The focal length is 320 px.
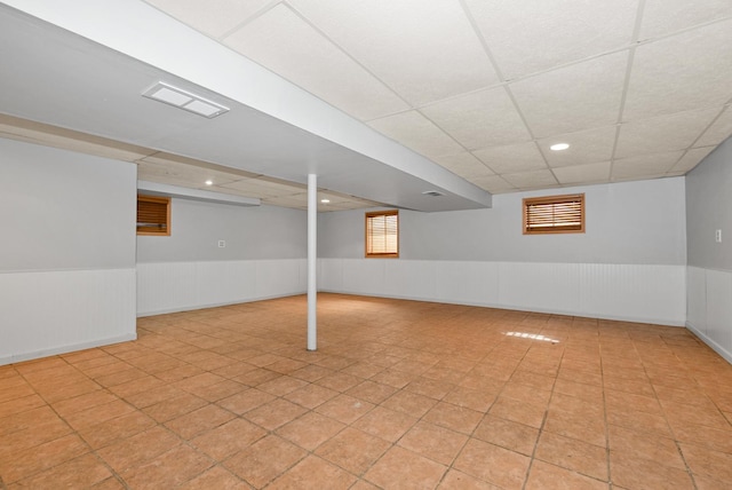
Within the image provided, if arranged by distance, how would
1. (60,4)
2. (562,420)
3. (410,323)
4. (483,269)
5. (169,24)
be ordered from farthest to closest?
(483,269), (410,323), (562,420), (169,24), (60,4)

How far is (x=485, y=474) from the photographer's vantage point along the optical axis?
1.94 metres

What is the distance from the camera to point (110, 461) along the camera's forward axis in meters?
2.06

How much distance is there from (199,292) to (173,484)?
6.39 meters

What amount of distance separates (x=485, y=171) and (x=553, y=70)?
3026 millimetres

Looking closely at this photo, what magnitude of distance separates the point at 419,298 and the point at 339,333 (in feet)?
12.6

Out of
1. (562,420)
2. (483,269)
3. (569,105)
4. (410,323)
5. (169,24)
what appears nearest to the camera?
(169,24)

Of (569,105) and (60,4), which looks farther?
(569,105)

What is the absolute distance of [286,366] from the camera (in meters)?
3.76

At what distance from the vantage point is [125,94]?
224 cm

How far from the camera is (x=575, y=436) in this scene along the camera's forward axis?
234cm

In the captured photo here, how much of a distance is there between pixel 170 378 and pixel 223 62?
3106 mm

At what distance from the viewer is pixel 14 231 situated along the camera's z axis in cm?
399

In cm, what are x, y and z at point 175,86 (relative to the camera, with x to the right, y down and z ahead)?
(-126, -105, 214)

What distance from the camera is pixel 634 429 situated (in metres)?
2.43

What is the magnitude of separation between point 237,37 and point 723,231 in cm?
572

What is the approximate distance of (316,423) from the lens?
8.26ft

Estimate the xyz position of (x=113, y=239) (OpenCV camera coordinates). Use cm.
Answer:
(-371, -8, 477)

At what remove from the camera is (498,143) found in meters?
4.11

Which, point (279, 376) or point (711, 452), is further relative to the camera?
point (279, 376)

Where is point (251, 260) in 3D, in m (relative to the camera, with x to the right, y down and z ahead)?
(-3.12, 0.42, 8.80)

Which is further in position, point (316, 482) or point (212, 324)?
point (212, 324)

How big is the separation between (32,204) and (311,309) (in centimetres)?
376
